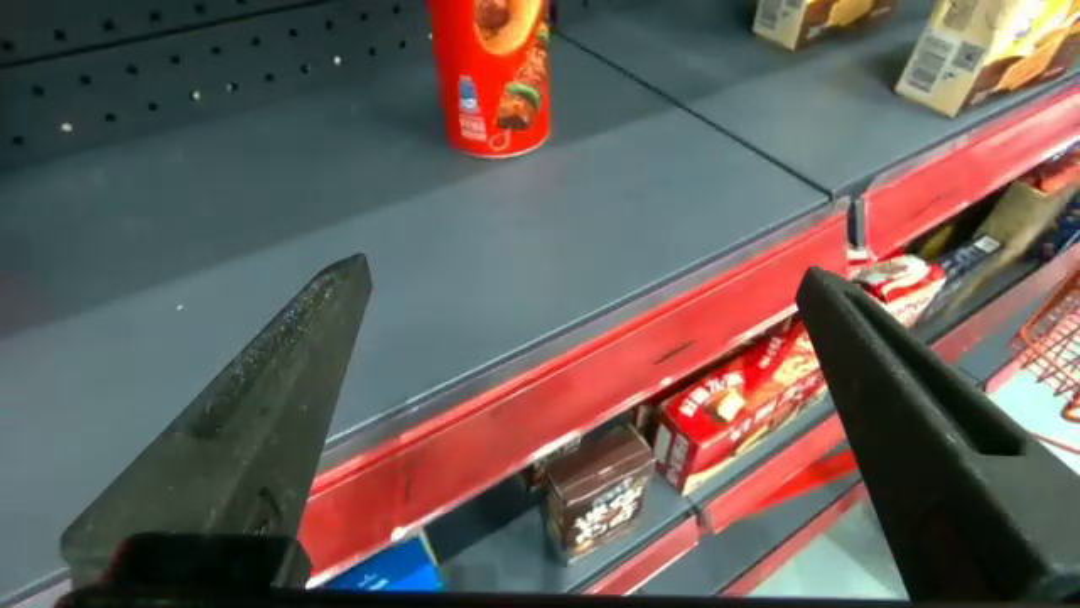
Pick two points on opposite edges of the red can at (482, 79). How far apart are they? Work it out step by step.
Real size ≈ 6.3 cm
Edges: (437, 79), (549, 79)
Size in the image = 549 - 437 = 112 px
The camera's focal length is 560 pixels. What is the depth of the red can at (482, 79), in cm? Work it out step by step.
Depth = focal length · real size / size in the image = 560 · 6.3 / 112 = 31.5 cm
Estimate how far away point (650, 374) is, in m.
0.263
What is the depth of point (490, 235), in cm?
28.3
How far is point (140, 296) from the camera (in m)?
0.261
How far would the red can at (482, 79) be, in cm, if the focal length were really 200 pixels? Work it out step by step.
Depth = focal length · real size / size in the image = 200 · 6.3 / 112 = 11.2 cm
